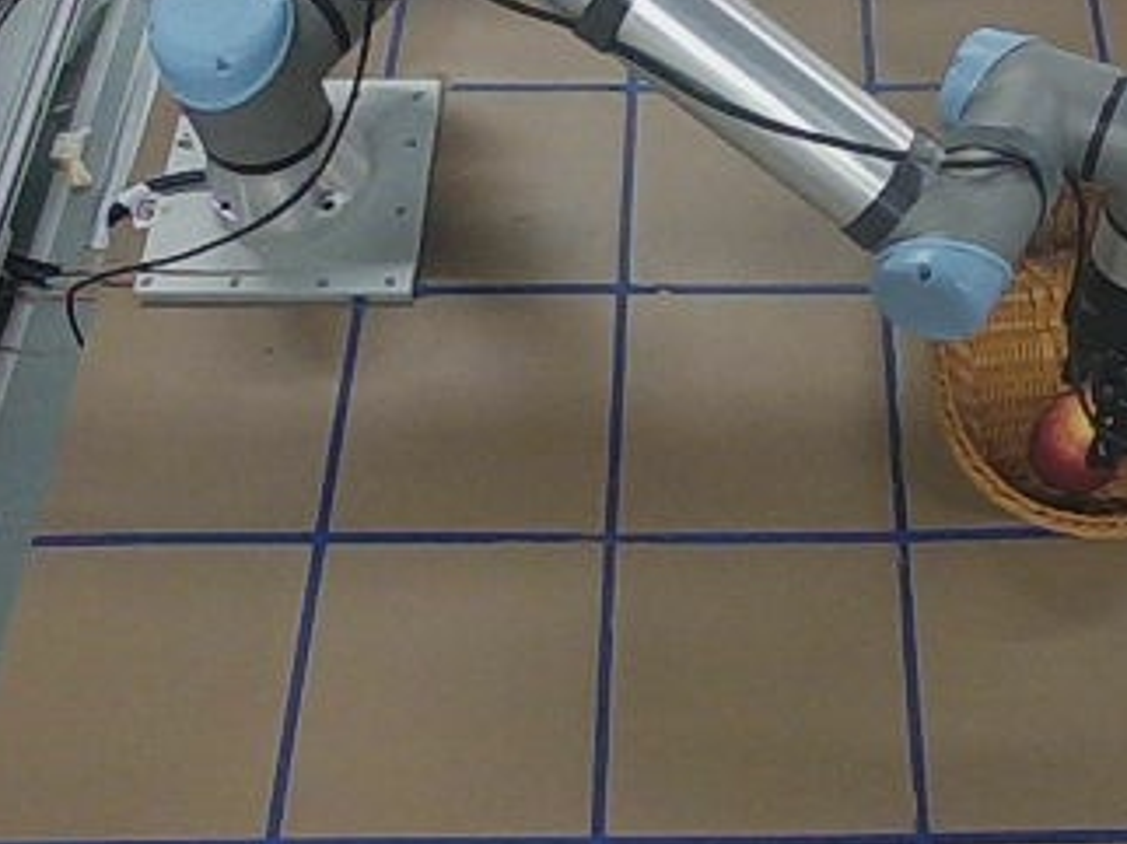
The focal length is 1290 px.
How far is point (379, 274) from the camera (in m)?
1.177
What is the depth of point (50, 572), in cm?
105.0
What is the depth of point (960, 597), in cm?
103.6
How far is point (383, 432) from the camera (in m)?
1.113
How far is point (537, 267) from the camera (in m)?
1.194
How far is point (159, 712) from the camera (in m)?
0.994
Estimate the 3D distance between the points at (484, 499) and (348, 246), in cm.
28.6
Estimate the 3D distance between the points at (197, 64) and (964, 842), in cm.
83.3
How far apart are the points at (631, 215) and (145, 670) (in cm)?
56.5
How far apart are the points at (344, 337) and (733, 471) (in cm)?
37.2
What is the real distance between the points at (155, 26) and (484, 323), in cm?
35.8
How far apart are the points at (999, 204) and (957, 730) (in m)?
0.434
